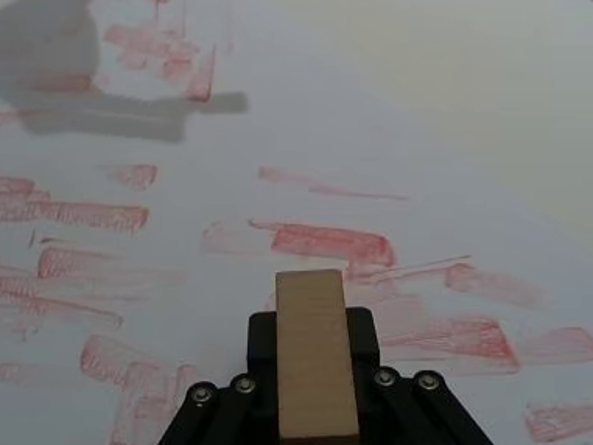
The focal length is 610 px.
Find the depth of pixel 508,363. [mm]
The depth is 201 millimeters.

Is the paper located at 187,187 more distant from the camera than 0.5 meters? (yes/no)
no

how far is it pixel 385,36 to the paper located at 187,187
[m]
Estimated: 0.129 meters.

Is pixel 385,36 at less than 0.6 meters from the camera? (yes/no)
yes

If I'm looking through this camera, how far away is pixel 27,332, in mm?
About 186 millimeters from the camera.

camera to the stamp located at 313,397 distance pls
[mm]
Somewhere near 141 millimeters.

